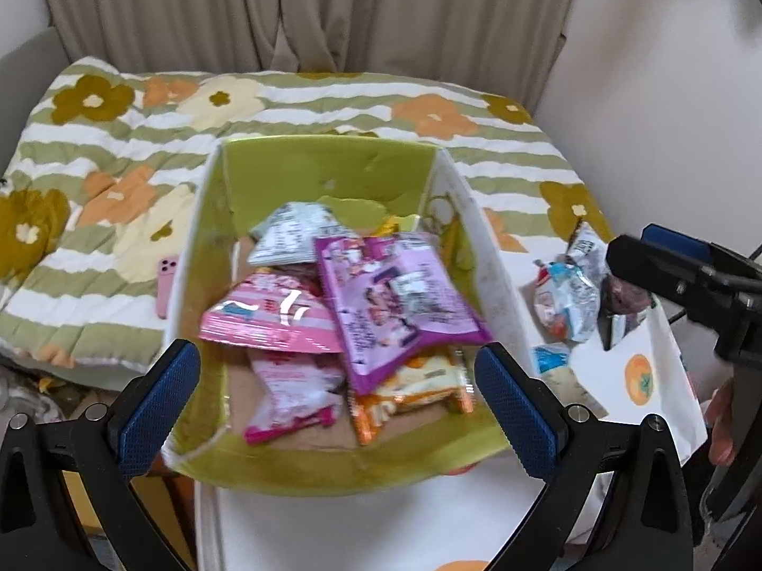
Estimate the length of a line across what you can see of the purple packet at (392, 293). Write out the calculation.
Physical size ≈ 9.3 cm
Opposite edges: (335, 319), (446, 271)
Size in pixels = √((446 − 335)² + (319 − 271)²) = 121 px
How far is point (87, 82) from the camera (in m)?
0.747
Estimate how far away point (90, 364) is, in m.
0.451
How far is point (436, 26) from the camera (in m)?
1.040
